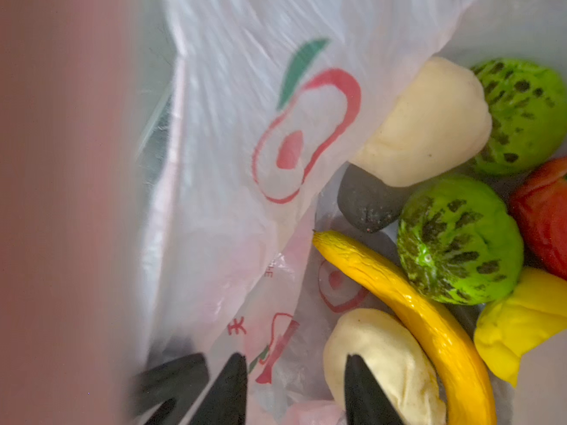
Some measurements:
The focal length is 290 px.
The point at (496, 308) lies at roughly 0.163 m from the camera.
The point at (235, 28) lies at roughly 0.072 m from the camera.
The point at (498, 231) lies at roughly 0.152 m from the camera.
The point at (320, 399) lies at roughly 0.250 m from the camera.
